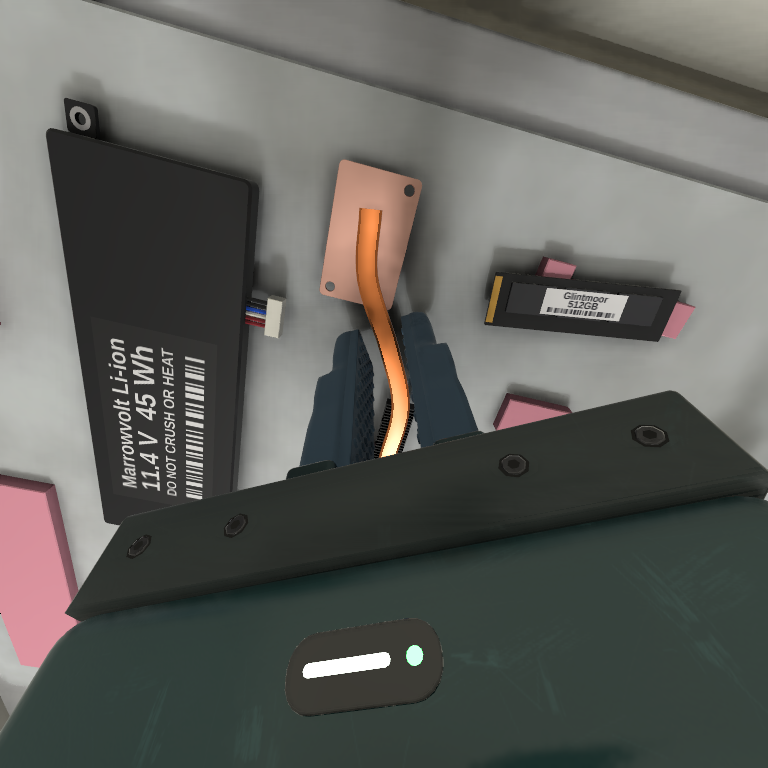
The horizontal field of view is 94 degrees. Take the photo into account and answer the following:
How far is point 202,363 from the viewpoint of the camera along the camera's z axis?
6.16 inches

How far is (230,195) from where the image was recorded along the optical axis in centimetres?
12.7

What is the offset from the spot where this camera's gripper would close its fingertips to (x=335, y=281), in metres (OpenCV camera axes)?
(-0.020, -0.023, -0.009)

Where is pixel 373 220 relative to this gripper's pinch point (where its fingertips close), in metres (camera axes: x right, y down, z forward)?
(-0.005, -0.041, -0.023)

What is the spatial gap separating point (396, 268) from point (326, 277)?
2.8cm

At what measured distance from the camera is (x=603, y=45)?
0.443ft

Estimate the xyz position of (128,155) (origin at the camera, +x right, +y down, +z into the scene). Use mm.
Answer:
(-88, -78, 123)

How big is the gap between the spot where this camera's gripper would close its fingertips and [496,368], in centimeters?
5.7

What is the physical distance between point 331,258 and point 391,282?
25 mm

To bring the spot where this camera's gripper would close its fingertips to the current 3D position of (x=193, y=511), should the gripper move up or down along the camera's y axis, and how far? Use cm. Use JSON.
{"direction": "down", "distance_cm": 4.3}

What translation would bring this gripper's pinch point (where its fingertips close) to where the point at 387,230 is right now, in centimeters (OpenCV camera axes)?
(0.0, -4.0, -1.8)

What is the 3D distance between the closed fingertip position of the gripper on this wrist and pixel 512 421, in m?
0.076

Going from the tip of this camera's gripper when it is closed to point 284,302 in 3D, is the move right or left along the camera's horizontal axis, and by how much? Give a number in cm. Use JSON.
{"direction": "left", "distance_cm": 4.2}

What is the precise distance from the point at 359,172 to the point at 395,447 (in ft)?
0.381

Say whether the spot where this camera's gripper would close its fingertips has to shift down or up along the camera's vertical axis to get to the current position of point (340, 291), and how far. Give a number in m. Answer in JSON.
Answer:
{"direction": "up", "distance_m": 0.020}

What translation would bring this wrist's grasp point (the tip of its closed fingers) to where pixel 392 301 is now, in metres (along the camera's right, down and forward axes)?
(0.002, -0.016, -0.006)

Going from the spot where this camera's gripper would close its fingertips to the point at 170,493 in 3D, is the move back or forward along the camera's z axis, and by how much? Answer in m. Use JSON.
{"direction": "forward", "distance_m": 0.039}

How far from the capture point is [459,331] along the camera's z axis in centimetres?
16.4

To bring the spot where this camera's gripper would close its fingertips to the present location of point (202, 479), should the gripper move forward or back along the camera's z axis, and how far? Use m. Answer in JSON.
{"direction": "forward", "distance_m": 0.034}

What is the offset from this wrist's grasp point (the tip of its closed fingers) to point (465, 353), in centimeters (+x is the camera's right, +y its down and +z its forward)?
(3.7, 0.3, 1.7)
